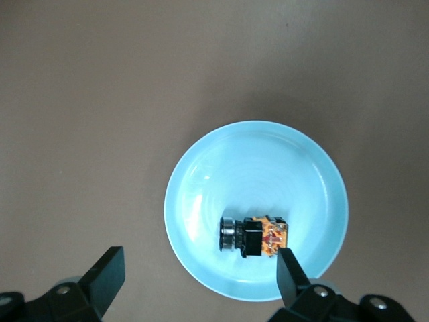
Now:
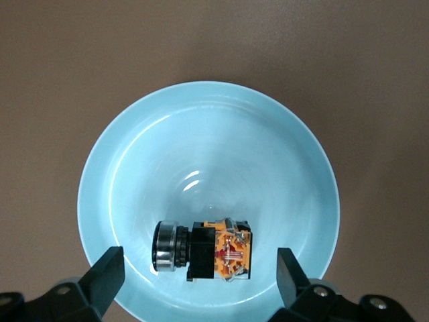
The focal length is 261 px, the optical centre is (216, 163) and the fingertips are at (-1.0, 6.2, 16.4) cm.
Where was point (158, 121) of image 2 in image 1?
[217, 147]
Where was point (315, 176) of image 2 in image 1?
[330, 185]
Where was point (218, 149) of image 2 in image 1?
[259, 166]
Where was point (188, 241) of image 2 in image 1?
[243, 230]
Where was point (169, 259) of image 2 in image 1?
[231, 243]
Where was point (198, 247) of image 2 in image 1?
[251, 234]
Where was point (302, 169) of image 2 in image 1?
[320, 180]
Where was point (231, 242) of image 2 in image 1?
[273, 231]
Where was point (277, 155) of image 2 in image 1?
[302, 170]
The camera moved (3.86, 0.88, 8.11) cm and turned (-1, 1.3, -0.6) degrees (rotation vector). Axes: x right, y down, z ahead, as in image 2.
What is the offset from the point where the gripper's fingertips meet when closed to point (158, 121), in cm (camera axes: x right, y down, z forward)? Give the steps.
In image 1: (217, 147)
Lens distortion: small
With the camera's turn undone = (217, 147) rotated by (1, -1.3, 0.6) degrees = (211, 142)
Parallax in x = 211 - 158 = 53 px
Pixels from centre = 211 - 216 = -5 px
Depth = (focal length × move right - pixels from centre × move ahead) / parallax = (261 × 3.86 - (-5) × 8.11) / 53 = (1007.46 - (-40.55)) / 53 = 1048.01 / 53 = 19.8 cm
Right of the camera = (x - centre x) × depth / focal length = (158 - 216) × 19.8 / 261 = -4.4 cm
Down from the camera = (y - centre y) × depth / focal length = (121 - 163) × 19.8 / 261 = -3.2 cm
Offset = (right, down, depth) - fingertips = (-4.4, -3.2, 19.8) - (-1.0, 6.2, 16.4) = (-3.4, -9.4, 3.4) cm
Between the fingers? no
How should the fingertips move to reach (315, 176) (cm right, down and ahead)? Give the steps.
In image 1: (330, 185)
Lens distortion: small
With the camera's turn undone = (330, 185) rotated by (1, -1.3, 0.6) degrees = (323, 181)
Parallax in x = 323 - 315 = 8 px, too small to triangulate
Depth ≈ 18.7 cm
Right of the camera = (x - centre x) × depth / focal length = (315 - 216) × 18.7 / 261 = 7.1 cm
Down from the camera = (y - centre y) × depth / focal length = (176 - 163) × 18.7 / 261 = 0.9 cm
Offset = (right, down, depth) - fingertips = (7.1, 0.9, 18.7) - (-1.0, 6.2, 16.4) = (8.1, -5.3, 2.3) cm
Between the fingers? no
